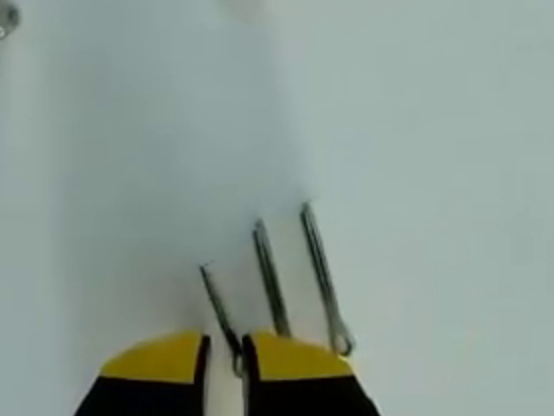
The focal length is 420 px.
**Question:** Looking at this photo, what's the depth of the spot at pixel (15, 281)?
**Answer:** The camera is 12.1 centimetres from the spot at pixel (15, 281).

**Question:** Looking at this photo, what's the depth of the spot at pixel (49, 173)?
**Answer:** The camera is 12.9 centimetres from the spot at pixel (49, 173).

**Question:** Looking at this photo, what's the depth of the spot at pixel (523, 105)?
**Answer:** The camera is 16.1 centimetres from the spot at pixel (523, 105).

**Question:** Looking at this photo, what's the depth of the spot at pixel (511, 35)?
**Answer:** The camera is 16.8 centimetres from the spot at pixel (511, 35).

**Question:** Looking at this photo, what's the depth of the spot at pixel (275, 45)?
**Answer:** The camera is 14.8 centimetres from the spot at pixel (275, 45).

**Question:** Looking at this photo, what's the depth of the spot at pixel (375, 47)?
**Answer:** The camera is 15.4 centimetres from the spot at pixel (375, 47).

